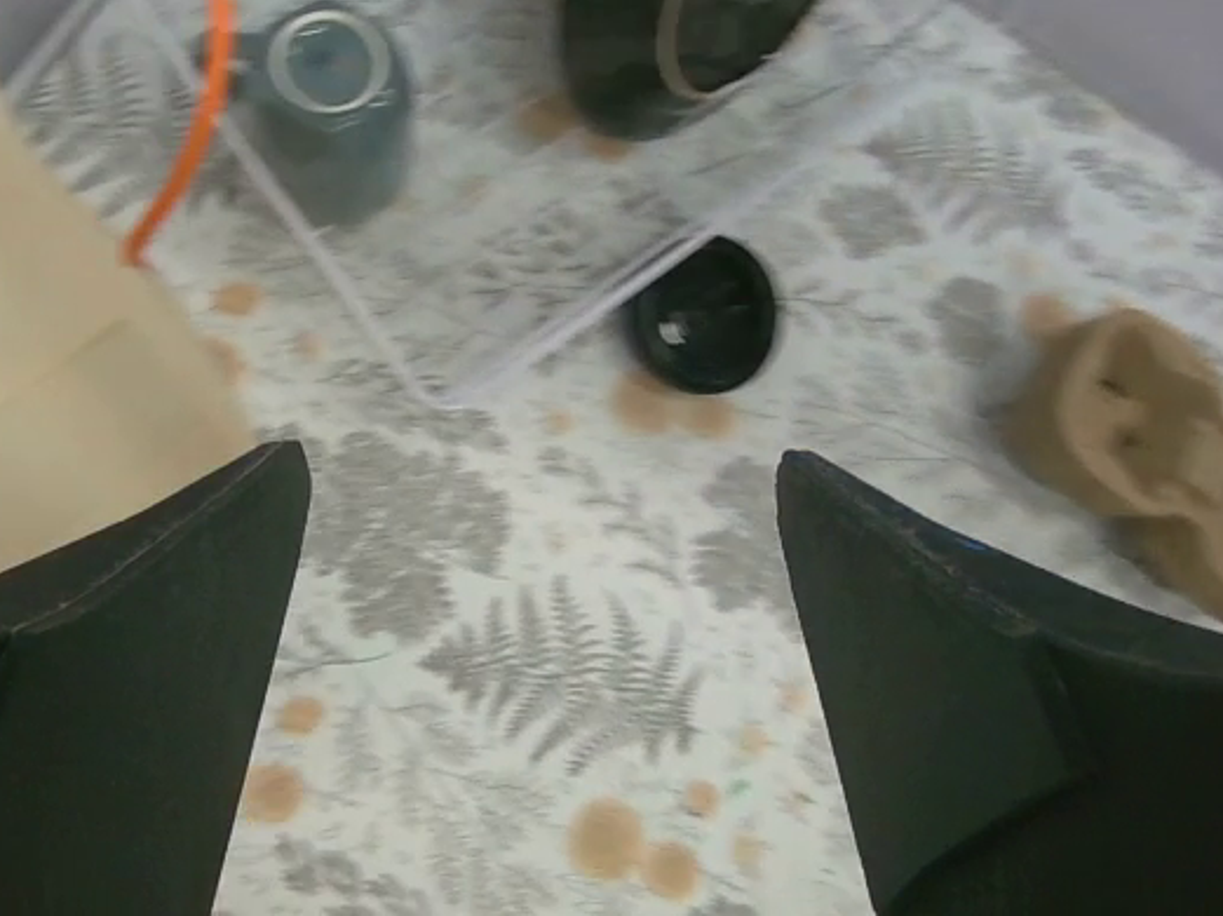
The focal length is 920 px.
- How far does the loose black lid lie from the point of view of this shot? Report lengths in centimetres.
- 53.5 cm.
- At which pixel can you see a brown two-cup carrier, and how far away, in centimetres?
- (1165, 468), 53.0 cm
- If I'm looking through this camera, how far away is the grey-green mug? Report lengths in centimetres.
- 39.5 cm.
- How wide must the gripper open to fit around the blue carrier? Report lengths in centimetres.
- No blue carrier visible.
